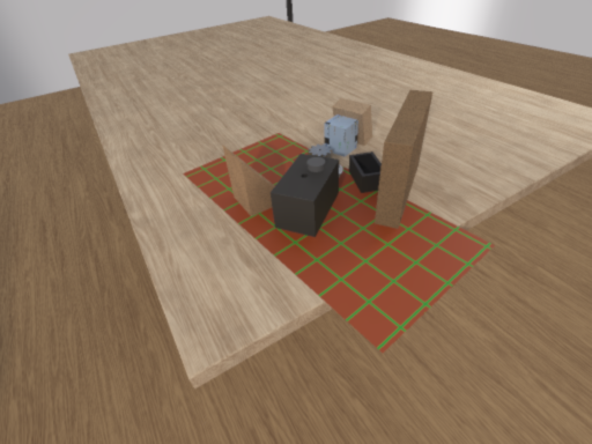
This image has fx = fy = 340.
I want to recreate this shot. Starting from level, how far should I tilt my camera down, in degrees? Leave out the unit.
41
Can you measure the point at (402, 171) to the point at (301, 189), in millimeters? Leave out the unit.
152
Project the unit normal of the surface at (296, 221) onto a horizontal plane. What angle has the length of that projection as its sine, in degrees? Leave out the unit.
90
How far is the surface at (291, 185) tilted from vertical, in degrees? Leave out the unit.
90
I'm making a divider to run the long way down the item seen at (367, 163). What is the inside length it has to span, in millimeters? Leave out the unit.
67
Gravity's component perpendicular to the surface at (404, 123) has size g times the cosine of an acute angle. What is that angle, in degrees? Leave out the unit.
0
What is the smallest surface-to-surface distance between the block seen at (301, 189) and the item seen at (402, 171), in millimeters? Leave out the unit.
82
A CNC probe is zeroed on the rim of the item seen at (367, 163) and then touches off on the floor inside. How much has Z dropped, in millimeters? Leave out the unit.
31
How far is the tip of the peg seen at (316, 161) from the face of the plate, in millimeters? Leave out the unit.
11
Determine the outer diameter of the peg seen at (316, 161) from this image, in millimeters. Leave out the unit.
30
